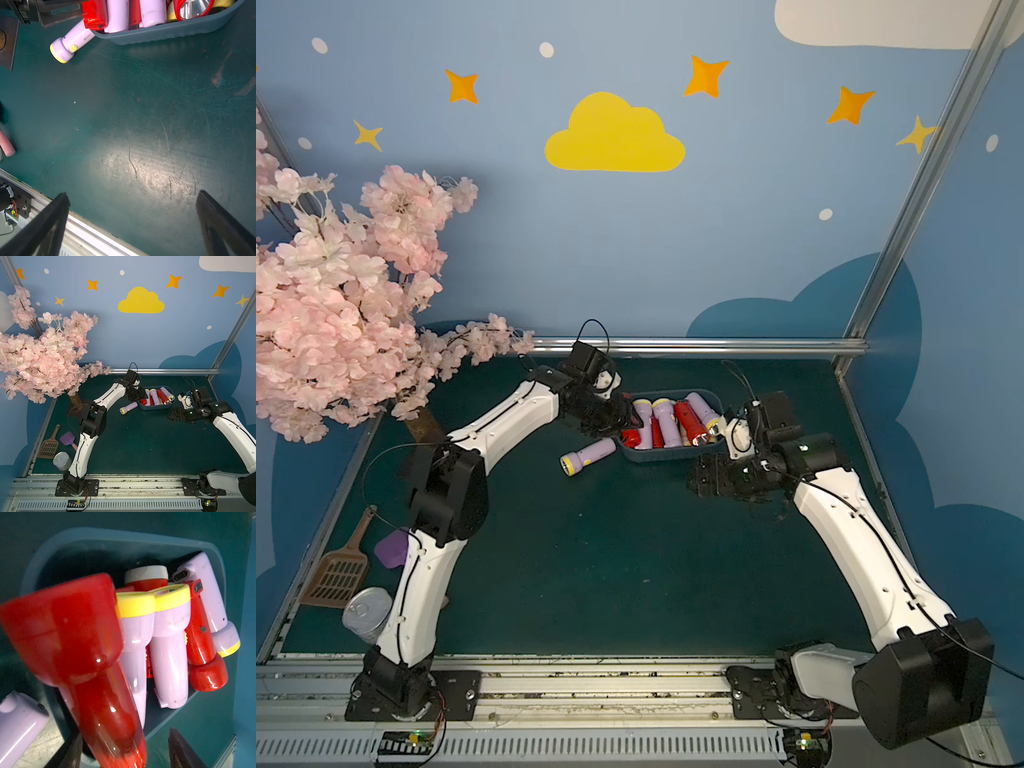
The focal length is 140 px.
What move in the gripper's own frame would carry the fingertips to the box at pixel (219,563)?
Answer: Move the gripper 0.118m right, 0.094m up and 0.139m forward.
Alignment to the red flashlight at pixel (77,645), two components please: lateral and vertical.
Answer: Just 0.021m left and 0.060m up.
